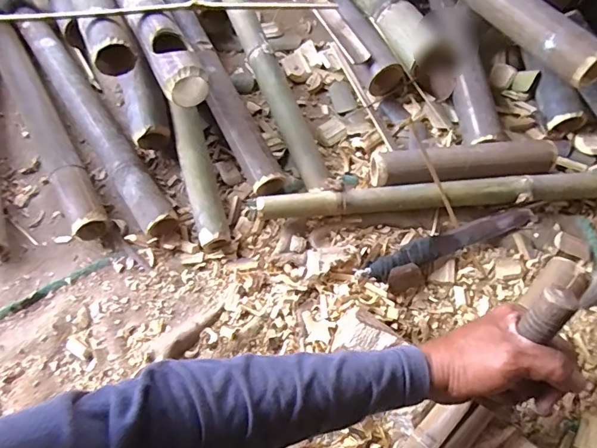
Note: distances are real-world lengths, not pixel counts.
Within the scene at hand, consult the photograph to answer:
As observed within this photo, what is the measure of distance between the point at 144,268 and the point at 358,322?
328mm

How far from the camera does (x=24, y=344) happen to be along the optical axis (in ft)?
1.987

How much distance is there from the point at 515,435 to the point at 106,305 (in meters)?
0.561

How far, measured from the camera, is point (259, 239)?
0.662 m

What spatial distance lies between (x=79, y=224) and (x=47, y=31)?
43.4 centimetres

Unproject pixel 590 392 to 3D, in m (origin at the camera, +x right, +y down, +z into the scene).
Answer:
(0.375, 0.216, 0.555)

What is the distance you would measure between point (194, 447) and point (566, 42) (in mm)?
621

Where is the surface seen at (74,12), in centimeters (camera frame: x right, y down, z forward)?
(-32.4, -30.6, 62.6)

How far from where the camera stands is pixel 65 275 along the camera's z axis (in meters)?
0.648

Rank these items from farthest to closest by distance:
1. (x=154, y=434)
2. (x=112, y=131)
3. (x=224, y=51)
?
(x=224, y=51)
(x=112, y=131)
(x=154, y=434)

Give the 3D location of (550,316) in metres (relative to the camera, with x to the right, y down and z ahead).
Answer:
(0.184, 0.067, 0.315)

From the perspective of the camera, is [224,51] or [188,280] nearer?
[188,280]

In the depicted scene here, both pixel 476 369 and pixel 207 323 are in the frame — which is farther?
pixel 207 323

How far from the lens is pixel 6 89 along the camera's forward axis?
804 millimetres

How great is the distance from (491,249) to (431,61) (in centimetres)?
33.1

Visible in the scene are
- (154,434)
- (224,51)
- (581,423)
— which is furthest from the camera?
(224,51)

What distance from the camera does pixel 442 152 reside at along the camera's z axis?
0.629 metres

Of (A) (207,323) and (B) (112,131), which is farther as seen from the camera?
(B) (112,131)

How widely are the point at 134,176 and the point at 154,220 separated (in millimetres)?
81

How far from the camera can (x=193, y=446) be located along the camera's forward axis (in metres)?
0.286

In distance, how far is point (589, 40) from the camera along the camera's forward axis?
54.1 cm

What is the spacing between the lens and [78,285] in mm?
644

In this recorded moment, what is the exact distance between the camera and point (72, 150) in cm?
70.3
